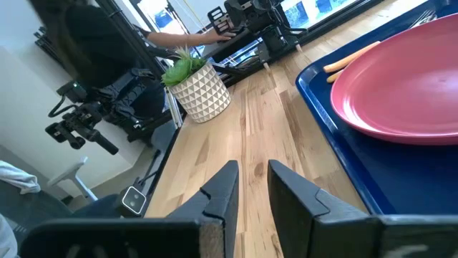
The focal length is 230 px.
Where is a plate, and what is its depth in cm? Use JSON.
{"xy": [395, 90], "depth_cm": 32.5}
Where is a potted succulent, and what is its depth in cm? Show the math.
Location: (191, 79)
Edges: (177, 61), (219, 113)
Apparent size = √((219 - 177)² + (113 - 61)²) = 67 px
Actual size ≈ 17.7 cm
Depth = focal length · actual size / apparent size = 230 · 17.7 / 67 = 60.8 cm
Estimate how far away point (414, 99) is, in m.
0.295
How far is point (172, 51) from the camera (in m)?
0.713
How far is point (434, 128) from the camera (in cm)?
24.7
